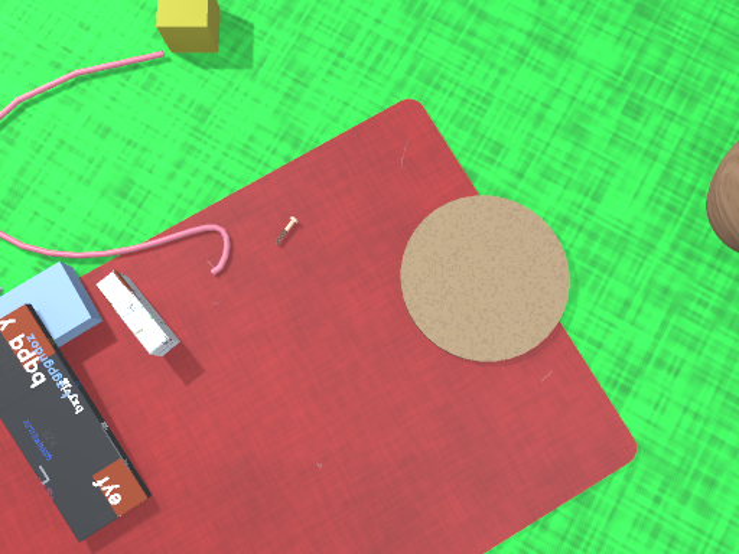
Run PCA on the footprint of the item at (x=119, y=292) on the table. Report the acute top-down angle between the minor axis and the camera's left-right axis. 39 deg
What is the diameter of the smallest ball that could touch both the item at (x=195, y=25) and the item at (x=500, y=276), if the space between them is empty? 0.18 m
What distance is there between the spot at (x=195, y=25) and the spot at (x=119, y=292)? 0.17 m
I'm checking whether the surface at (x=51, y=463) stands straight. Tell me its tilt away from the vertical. 81 deg
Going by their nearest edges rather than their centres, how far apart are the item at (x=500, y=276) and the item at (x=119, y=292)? 0.14 m
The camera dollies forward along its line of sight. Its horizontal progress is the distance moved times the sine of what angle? 10 deg
